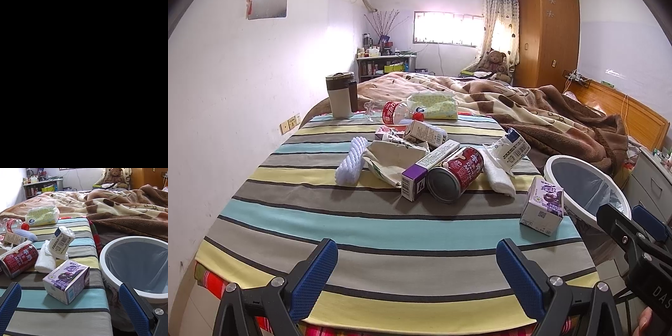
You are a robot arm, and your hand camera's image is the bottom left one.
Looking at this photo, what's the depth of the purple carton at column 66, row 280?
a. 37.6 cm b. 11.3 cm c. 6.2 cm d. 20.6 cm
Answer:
d
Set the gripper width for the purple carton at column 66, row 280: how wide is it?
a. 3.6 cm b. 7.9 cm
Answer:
b
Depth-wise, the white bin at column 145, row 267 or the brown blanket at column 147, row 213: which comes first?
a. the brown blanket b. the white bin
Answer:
b
